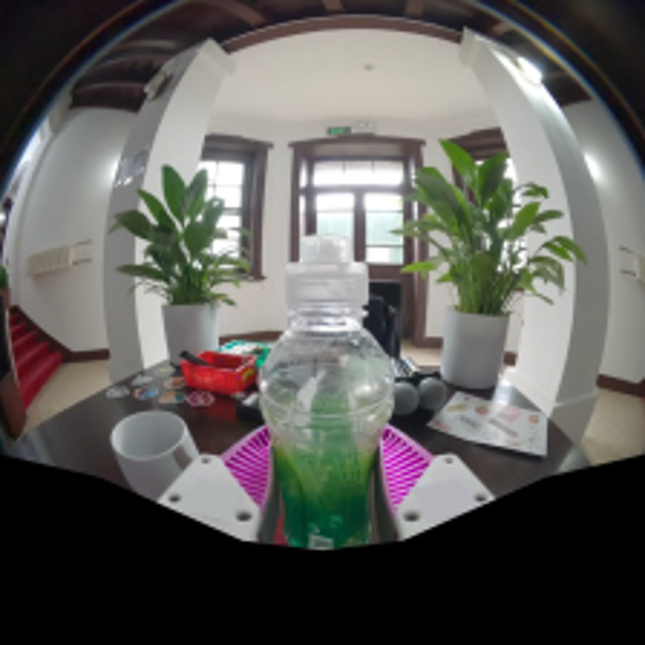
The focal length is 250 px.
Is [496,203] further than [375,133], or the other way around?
[375,133]

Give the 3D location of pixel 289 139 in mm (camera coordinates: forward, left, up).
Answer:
(2946, 509, 2655)

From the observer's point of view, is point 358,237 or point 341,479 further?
point 358,237

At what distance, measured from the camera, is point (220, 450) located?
28.0 centimetres

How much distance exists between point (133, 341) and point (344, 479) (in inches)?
55.29

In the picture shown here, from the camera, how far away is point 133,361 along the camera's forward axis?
107.7 centimetres

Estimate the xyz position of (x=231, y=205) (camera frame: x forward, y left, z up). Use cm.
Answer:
(319.9, 133.7, 166.8)

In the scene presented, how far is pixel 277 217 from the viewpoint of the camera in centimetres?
322.4

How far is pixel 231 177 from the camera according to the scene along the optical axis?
310.5 cm

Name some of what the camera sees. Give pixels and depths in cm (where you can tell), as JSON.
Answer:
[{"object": "magazine", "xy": [493, 421], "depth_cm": 31.9}, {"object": "red container", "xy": [220, 370], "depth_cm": 42.8}, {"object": "dark table", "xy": [73, 433]}, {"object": "wood-framed window", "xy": [358, 203]}]

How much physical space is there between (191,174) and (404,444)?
5.818ft

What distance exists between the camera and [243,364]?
47.3 centimetres

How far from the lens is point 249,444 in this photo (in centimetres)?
10.7

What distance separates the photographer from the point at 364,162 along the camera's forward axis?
320.2 centimetres

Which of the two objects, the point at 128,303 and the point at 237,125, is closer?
the point at 128,303

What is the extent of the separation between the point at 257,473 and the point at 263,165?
3.810 meters

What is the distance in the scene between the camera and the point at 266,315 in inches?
137.87

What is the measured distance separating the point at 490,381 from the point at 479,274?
231 millimetres
